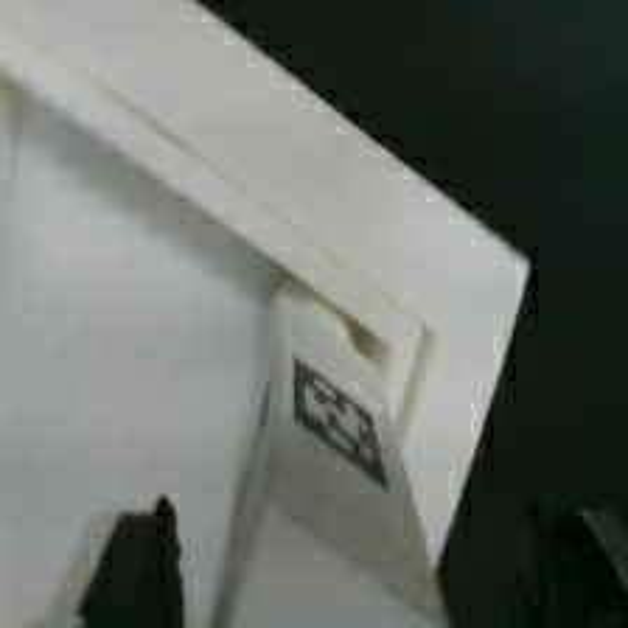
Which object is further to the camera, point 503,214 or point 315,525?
point 503,214

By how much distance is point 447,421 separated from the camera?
0.434ft

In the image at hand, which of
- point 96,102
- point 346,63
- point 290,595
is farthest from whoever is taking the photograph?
point 346,63

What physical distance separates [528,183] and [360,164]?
68 mm

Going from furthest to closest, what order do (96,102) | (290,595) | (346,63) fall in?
(346,63) > (96,102) > (290,595)

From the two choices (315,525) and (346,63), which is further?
(346,63)

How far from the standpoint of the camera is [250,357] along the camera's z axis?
0.153 metres

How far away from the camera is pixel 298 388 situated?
0.301 ft

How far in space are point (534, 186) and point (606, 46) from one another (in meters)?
0.034

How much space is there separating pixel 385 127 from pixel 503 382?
0.068 m

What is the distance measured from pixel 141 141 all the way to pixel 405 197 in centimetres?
7.0

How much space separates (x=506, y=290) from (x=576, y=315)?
0.165 feet

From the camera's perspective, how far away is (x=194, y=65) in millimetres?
113

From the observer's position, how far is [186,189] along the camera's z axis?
118mm

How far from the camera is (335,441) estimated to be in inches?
3.35

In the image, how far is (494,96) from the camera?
0.146m

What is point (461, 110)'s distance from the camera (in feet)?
0.480

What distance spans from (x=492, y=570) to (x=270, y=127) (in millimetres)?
130

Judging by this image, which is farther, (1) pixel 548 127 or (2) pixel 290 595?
(1) pixel 548 127

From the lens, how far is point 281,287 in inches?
5.63

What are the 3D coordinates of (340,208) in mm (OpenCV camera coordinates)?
(6, -15, 121)

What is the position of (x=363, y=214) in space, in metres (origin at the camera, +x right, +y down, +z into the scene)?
(0.012, -0.015, 0.122)

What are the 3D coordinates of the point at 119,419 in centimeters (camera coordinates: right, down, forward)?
(-6.9, 2.1, 15.4)
